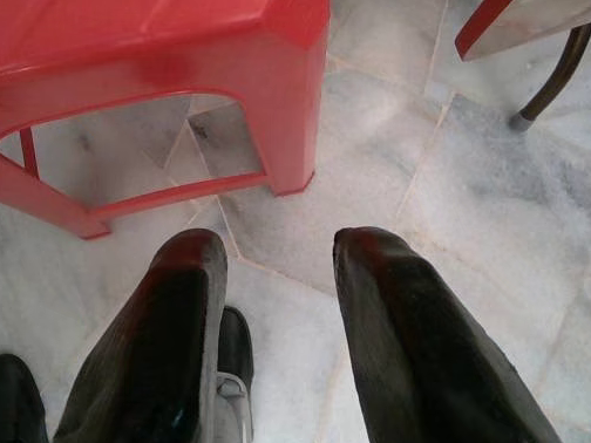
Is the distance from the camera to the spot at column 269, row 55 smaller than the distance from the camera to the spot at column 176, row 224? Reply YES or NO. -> YES.
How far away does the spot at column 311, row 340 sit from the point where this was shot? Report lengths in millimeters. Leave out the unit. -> 648
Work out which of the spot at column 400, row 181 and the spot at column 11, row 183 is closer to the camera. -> spot at column 11, row 183
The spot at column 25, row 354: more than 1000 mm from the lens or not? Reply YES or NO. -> NO.
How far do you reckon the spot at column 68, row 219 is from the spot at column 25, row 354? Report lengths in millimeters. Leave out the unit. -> 252
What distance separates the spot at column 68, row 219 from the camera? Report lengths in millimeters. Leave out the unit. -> 494
